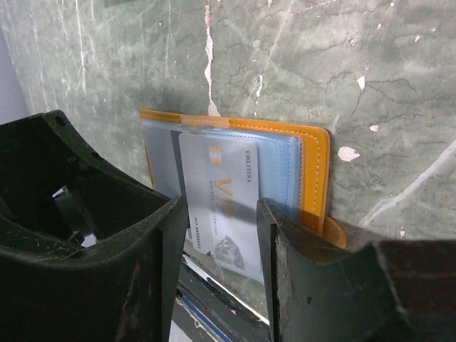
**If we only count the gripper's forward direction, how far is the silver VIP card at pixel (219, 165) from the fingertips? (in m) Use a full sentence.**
To be level with the silver VIP card at pixel (219, 165), the gripper must still advance 0.022 m.

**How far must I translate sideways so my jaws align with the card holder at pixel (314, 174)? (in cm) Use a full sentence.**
For the fingers to line up with the card holder at pixel (314, 174), the hand should shift 3.9 cm right.

